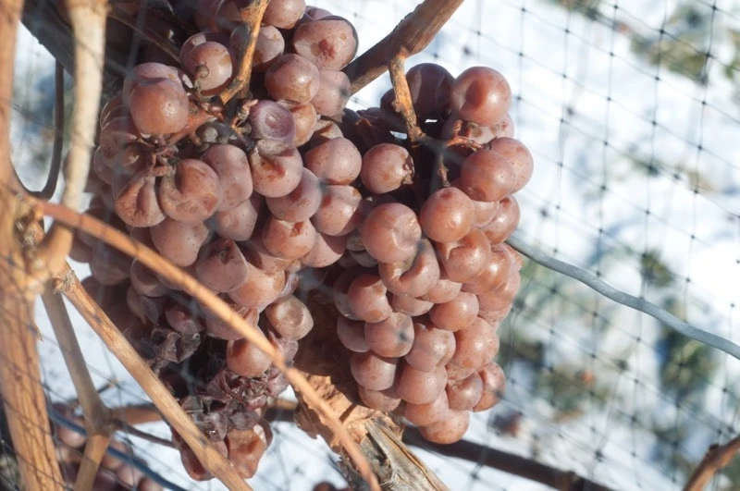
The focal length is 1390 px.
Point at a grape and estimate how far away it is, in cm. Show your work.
Location: (230, 174)
Edge pixels: (220, 144), (239, 203)
Size in pixels = sqrt((239 - 220)^2 + (203 - 144)^2) = 62 px
Real size: about 1.4 cm
Distance from the camera = focal length * real size / size in pixels = 1390 * 1.4 / 62 = 31.4 cm
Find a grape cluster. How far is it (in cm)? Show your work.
Location: (433, 252)
Edge pixels: (422, 433), (452, 78)
Size in pixels = sqrt((452 - 422)^2 + (433 - 78)^2) = 356 px
Real size: about 8.7 cm
Distance from the camera = focal length * real size / size in pixels = 1390 * 8.7 / 356 = 34.0 cm
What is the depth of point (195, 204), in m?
0.311
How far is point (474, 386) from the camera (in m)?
0.369
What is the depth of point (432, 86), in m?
0.345
